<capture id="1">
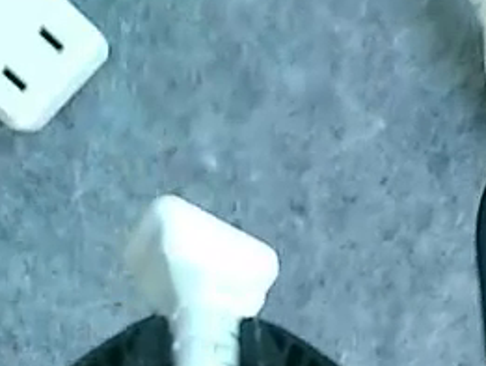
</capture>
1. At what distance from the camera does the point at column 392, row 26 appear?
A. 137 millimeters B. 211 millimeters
B.
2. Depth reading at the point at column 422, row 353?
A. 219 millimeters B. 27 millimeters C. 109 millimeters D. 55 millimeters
A.
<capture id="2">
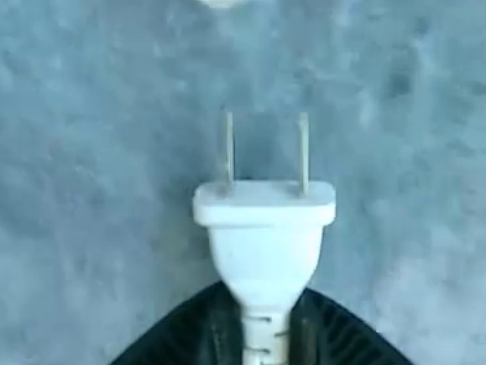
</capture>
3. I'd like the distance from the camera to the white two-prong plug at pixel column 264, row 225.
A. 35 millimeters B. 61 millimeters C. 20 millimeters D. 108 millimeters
D.
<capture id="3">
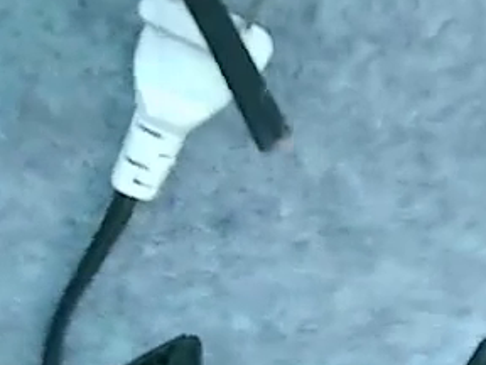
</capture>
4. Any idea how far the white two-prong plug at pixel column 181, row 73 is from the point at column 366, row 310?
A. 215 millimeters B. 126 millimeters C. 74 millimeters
C.
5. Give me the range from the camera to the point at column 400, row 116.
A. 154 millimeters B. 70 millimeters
A.
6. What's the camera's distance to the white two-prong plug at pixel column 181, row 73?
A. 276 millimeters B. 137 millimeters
B.
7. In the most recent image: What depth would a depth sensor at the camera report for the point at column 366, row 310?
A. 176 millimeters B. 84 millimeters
A.
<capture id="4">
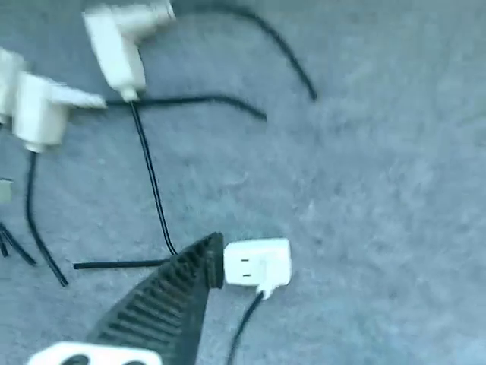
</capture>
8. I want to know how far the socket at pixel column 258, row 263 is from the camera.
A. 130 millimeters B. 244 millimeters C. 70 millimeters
B.
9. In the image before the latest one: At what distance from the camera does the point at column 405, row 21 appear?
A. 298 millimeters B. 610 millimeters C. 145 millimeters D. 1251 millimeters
C.
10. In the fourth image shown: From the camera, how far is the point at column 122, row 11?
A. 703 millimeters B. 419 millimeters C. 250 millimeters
C.
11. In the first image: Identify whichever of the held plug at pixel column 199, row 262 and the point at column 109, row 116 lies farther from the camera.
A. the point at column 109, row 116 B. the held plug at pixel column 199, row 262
A.
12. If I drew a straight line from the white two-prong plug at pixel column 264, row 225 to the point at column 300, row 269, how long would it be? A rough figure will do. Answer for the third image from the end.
12 millimeters
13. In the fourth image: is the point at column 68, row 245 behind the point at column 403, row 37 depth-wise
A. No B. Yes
B.
